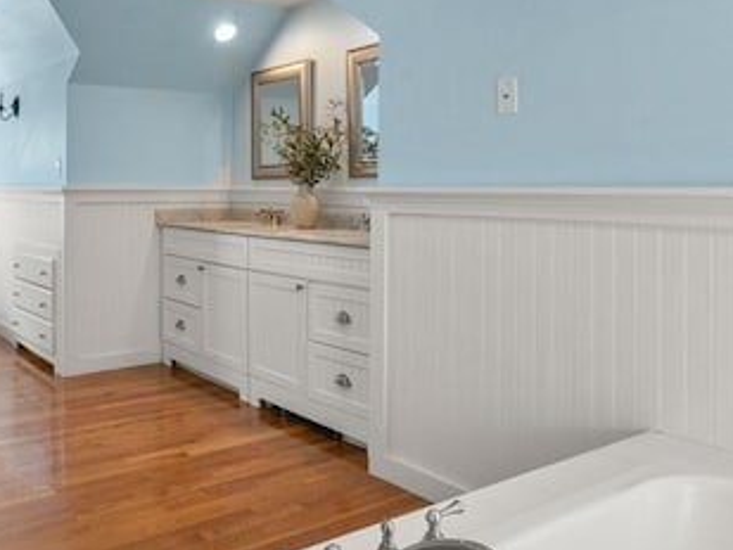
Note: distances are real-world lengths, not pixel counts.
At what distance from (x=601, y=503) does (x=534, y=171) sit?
44.1 inches

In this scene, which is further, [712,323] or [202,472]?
[202,472]

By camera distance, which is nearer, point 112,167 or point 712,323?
point 712,323

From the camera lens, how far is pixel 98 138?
4.13m

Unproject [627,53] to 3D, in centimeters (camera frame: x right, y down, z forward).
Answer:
(69, -61, 220)

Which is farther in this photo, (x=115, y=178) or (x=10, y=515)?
(x=115, y=178)

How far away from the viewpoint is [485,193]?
97.7 inches

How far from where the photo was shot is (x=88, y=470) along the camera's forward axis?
276 cm

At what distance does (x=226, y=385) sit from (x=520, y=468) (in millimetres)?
1906

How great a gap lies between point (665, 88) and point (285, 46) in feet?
8.53

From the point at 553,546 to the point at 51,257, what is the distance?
3491 mm

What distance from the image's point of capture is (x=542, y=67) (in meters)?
2.39

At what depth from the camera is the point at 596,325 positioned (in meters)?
2.28

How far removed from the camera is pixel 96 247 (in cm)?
413

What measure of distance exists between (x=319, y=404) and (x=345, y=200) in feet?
3.75

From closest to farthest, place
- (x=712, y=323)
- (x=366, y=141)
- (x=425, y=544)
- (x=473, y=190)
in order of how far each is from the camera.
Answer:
(x=425, y=544) < (x=712, y=323) < (x=473, y=190) < (x=366, y=141)

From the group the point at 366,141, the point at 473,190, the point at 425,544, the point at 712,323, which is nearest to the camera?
the point at 425,544

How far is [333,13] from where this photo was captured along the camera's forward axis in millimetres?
3957

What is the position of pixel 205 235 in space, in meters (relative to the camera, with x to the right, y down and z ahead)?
(-0.90, -0.22, 4.03)

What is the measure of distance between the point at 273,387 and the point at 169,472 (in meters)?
0.87

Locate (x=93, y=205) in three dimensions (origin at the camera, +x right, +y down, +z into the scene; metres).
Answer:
(-1.58, -0.40, 4.11)

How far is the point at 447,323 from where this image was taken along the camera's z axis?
8.70 ft

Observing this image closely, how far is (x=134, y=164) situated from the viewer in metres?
4.29
